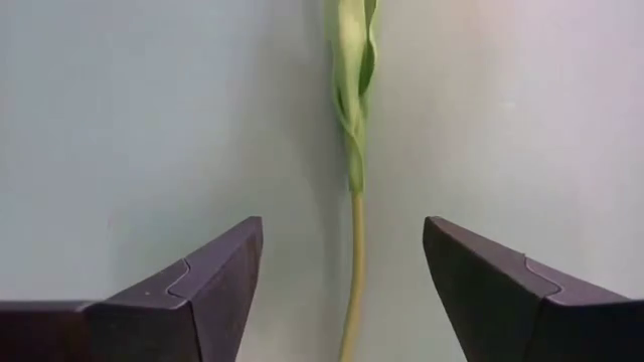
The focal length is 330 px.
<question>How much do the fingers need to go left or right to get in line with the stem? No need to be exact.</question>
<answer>Right: 3 millimeters.</answer>
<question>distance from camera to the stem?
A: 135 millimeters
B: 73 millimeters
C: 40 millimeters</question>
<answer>A: 135 millimeters</answer>
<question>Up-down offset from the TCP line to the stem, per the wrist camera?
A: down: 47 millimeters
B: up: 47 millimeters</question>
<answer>A: down: 47 millimeters</answer>
